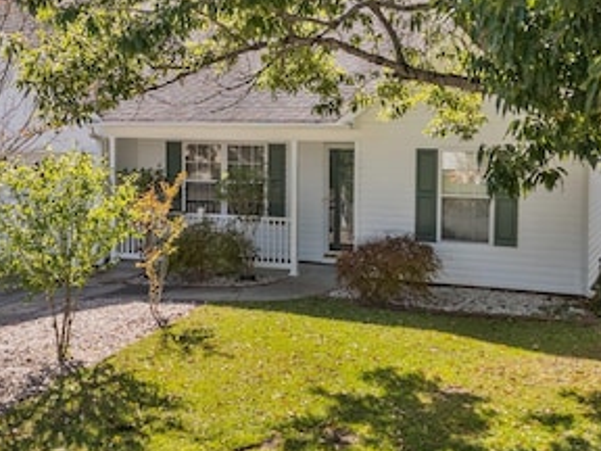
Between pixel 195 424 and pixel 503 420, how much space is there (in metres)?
2.83

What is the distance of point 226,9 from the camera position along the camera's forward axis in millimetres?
7648

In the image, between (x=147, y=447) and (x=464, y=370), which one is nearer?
(x=147, y=447)

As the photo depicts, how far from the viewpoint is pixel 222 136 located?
15.2 metres

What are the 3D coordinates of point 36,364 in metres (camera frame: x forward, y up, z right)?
(9.53, -1.55, -2.96)

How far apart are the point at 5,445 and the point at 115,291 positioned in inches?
264

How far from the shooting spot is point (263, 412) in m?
8.04

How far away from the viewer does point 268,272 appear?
15.5 meters

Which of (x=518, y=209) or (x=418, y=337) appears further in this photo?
(x=518, y=209)

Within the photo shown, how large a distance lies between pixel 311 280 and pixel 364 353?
462cm

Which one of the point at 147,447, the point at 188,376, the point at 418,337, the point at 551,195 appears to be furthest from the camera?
the point at 551,195

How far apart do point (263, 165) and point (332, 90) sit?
16.6 ft

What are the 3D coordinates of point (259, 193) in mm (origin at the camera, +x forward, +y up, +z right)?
(15607, 605, -755)

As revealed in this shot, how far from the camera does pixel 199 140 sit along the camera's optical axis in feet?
53.3

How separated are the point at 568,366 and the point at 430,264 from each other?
3.93 meters

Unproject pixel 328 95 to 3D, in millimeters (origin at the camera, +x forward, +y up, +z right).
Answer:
(11289, 1757, 377)

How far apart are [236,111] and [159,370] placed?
661 cm

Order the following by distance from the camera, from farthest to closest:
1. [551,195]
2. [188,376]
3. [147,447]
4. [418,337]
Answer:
1. [551,195]
2. [418,337]
3. [188,376]
4. [147,447]

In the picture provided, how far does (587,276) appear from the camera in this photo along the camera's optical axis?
13619mm

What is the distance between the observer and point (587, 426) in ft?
25.4

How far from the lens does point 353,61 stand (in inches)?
596

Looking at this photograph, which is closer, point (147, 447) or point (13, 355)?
point (147, 447)

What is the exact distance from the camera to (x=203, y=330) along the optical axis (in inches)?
437
